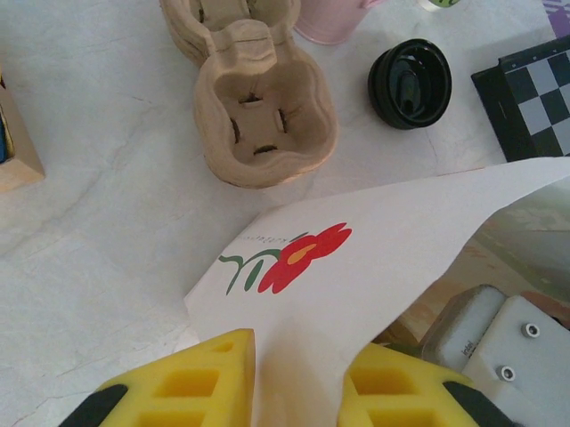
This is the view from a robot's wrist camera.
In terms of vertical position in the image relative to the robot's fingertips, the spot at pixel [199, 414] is further down.
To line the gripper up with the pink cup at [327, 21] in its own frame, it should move 4.8 cm to the right and 9.4 cm up.
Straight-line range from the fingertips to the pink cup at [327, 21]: 35.0 cm.
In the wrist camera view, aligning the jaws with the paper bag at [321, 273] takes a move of 1.3 cm to the right and 0.7 cm up.
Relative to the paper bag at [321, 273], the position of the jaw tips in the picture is lower.
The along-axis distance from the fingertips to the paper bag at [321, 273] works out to 2.3 cm.
